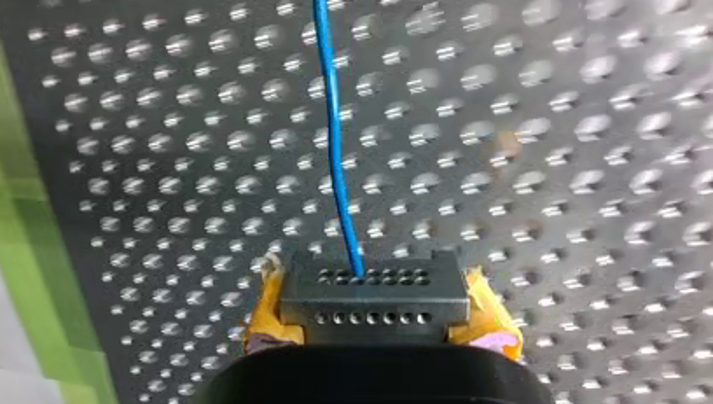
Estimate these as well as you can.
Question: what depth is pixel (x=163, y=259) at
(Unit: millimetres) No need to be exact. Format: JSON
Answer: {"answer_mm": 265}

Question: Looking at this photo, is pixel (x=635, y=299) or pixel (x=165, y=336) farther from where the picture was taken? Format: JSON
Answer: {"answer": "pixel (x=165, y=336)"}

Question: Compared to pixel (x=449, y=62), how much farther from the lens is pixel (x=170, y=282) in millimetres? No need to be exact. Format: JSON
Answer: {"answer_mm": 78}

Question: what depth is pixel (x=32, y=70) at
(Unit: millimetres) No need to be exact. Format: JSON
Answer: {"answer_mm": 244}

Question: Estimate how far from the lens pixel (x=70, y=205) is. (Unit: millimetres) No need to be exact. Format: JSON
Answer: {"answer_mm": 269}

